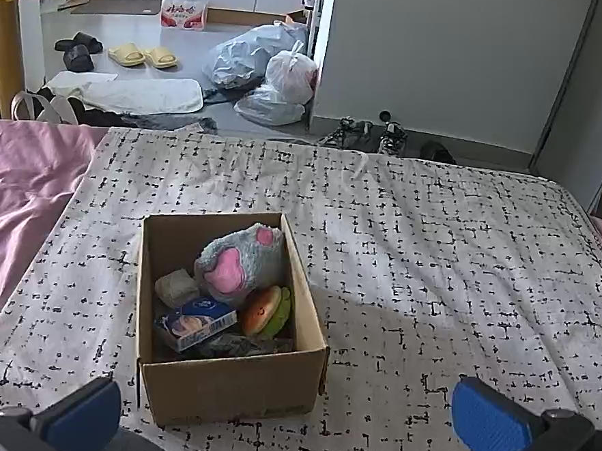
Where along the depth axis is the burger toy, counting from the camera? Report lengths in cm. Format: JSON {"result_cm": 49.8}
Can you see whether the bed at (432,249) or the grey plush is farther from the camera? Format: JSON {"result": "bed"}
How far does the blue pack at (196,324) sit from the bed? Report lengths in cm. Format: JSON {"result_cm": 37.2}
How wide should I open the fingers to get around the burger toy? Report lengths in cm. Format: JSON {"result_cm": 5.2}
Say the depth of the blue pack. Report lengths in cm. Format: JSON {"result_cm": 48.4}
